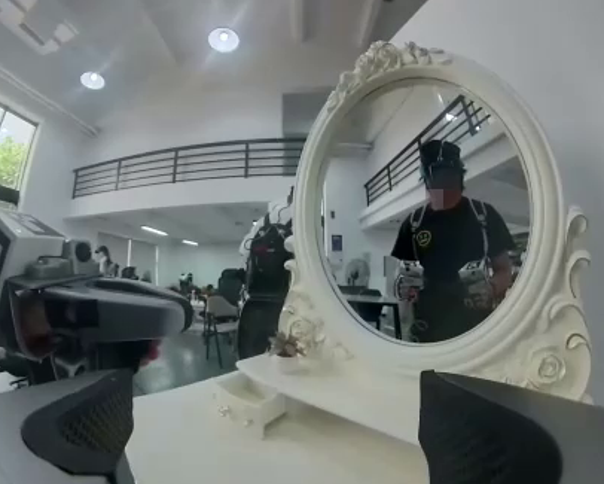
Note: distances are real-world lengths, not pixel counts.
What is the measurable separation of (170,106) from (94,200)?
2.412 metres

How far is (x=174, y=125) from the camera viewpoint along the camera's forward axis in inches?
144.78

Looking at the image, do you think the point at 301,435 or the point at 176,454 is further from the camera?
the point at 301,435

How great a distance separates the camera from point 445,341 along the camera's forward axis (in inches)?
14.32

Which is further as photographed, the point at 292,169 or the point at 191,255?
the point at 191,255

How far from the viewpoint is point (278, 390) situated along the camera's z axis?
40.7 cm

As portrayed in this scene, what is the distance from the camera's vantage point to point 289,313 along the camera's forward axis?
0.587m

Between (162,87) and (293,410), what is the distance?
5411 mm

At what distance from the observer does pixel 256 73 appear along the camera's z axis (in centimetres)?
373.8

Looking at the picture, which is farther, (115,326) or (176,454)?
(176,454)

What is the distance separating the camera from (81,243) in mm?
151

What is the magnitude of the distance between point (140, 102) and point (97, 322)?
5555 millimetres

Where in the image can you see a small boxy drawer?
[252, 399]

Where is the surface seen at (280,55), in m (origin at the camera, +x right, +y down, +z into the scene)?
(-0.319, -3.523, 3.655)

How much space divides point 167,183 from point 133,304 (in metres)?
4.309

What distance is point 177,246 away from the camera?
4770 millimetres

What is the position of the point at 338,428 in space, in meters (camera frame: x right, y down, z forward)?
(0.087, 0.390, 0.388)

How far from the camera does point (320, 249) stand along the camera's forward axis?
56.5cm

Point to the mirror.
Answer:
(427, 216)
